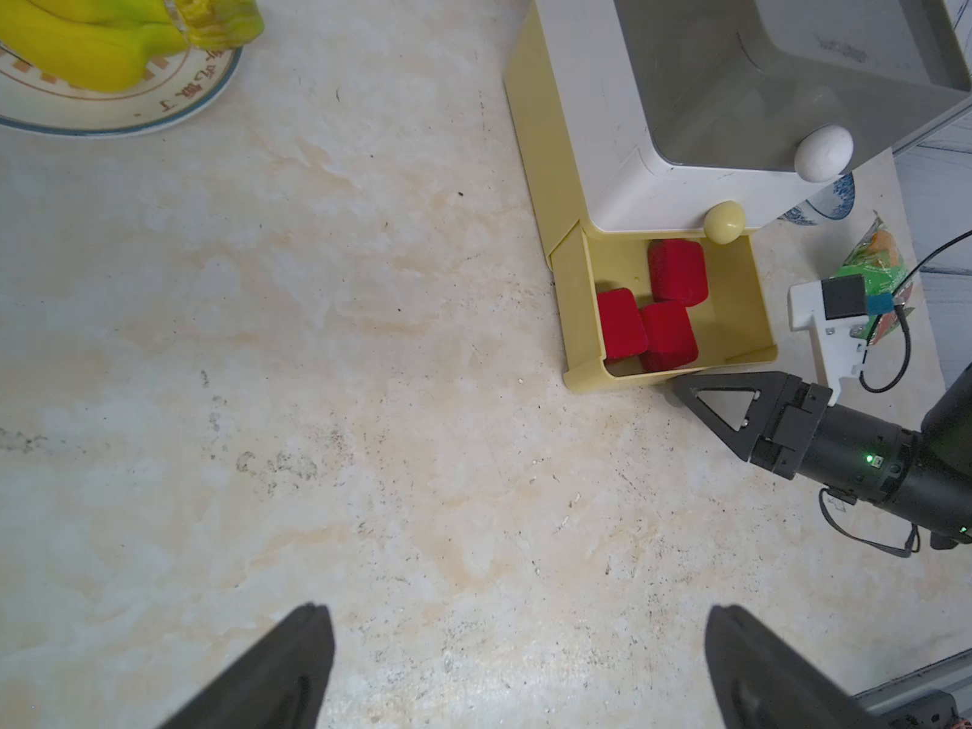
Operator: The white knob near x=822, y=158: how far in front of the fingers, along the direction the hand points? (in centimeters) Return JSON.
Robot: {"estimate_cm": 21}
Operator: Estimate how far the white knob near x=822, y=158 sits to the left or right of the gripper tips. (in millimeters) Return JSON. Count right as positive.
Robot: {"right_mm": 186}
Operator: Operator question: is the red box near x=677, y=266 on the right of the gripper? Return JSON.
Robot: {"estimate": true}
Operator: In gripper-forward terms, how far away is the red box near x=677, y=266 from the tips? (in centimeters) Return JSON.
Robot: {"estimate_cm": 32}
